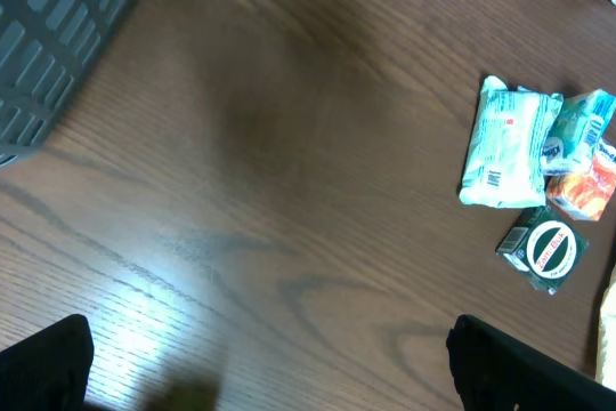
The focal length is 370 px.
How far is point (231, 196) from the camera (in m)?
0.333
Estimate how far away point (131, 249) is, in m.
0.321
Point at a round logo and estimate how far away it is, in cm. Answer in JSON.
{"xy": [552, 241], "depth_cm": 35.7}
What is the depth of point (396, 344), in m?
0.360
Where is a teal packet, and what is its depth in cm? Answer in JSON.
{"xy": [588, 110], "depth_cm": 33.1}
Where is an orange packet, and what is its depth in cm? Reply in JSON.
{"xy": [580, 192], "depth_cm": 35.4}
